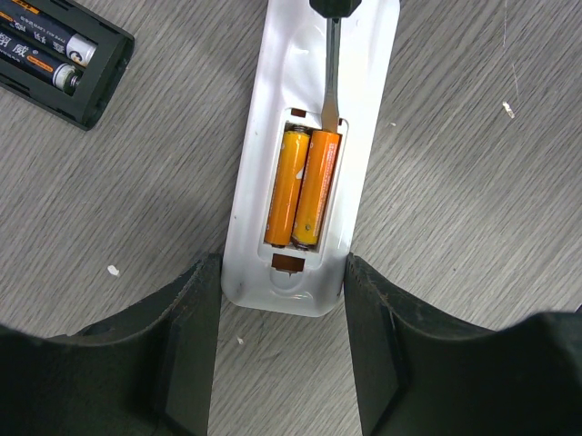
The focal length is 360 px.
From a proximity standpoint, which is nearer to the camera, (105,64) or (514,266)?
(105,64)

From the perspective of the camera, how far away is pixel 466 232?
0.541 feet

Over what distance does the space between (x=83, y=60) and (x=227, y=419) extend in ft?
0.528

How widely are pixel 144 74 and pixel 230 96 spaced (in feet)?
0.113

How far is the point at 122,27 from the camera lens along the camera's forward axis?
0.137 metres

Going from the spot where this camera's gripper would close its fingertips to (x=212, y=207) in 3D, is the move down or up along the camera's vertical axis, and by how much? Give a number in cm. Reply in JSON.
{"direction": "up", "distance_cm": 2.3}

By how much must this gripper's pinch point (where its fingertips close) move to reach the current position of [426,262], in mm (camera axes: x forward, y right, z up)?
(15, 65, -1)

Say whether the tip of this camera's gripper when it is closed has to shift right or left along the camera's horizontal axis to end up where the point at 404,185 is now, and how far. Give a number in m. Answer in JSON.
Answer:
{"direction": "right", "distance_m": 0.053}

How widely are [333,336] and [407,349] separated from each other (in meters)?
0.099

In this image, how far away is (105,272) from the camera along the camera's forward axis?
0.487 ft

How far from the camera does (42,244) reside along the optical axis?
144 mm

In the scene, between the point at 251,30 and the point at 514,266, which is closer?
the point at 251,30

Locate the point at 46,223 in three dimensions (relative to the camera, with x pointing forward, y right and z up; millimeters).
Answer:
(143, -99, -2)

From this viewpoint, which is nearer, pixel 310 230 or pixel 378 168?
pixel 310 230

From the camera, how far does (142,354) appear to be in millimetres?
64

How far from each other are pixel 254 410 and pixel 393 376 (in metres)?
0.110

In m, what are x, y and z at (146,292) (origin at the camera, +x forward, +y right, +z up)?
(0.152, -0.062, -0.031)

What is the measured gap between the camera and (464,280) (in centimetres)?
16.8

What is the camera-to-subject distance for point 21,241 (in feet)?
0.469

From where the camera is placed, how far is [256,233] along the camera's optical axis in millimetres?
135

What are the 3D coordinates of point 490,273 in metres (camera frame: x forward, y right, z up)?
(0.169, 0.095, -0.026)

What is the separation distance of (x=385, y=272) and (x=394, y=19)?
10.4 centimetres

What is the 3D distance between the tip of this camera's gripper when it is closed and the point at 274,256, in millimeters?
12

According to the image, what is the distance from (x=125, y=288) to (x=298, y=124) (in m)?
0.099

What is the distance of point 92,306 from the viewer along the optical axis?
15.0 cm
